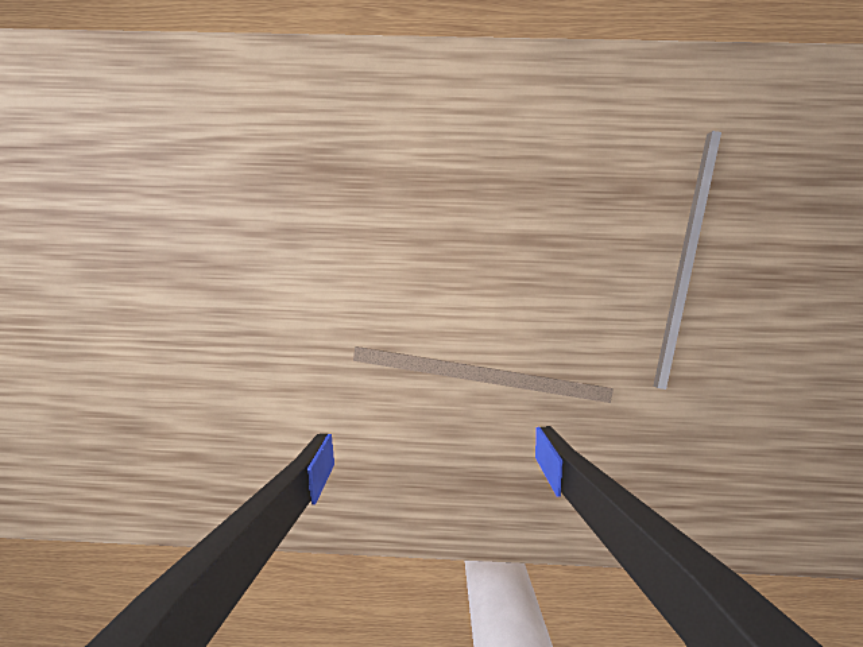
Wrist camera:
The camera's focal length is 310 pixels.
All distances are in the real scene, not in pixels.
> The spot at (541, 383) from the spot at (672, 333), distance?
around 12.9 cm
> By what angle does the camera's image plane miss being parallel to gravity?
around 87 deg
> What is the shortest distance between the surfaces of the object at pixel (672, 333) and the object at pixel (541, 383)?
around 4.0 cm
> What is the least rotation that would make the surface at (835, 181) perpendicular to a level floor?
around 90 deg
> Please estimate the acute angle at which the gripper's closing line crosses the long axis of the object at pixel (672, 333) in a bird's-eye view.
around 79 deg
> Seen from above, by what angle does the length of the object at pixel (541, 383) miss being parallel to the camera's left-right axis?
around 9 deg
